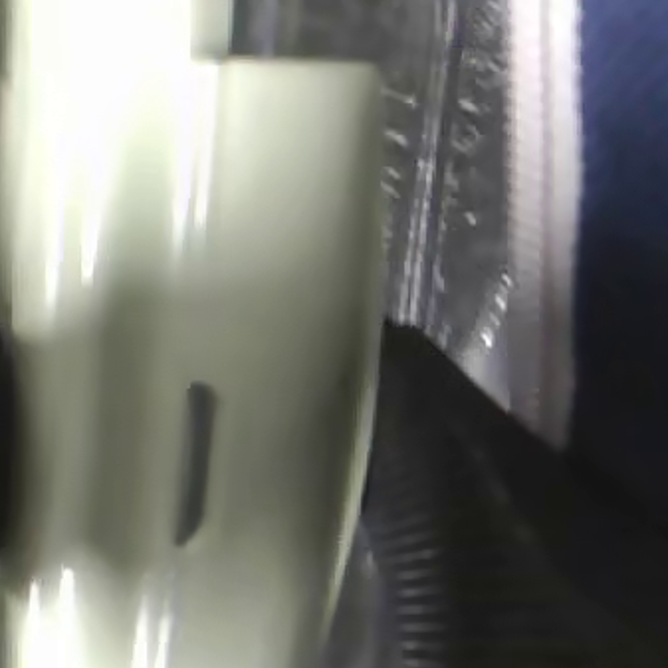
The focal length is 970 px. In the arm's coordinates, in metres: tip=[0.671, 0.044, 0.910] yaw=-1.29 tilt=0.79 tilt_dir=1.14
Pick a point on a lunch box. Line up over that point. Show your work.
Lunch box: at (133, 151)
Going straight down, the gripper lands at: (185, 398)
Offset right in the image ~ 0.012 m (measured parallel to the ground, though from here the point appears left of the landing spot)
Offset up in the image ~ 0.029 m
Image right, in the arm's axes = (cos(yaw), sin(yaw)) = (cos(-1.29), sin(-1.29)) = (0.277, -0.961)
Image up, in the arm's axes = (-sin(yaw), cos(yaw)) = (0.961, 0.277)
Move = offset right * image right + offset up * image up = 0.012 * (0.277, -0.961) + 0.029 * (0.961, 0.277) = (0.031, -0.003) m
Goal = tip + move = (0.671, 0.044) + (0.031, -0.003) = (0.702, 0.041) m
Distance to move = sqrt(0.031**2 + (-0.003)**2) = 0.031 m
Already lined up (within 0.02 m)? 0.031 >= 0.02, so no
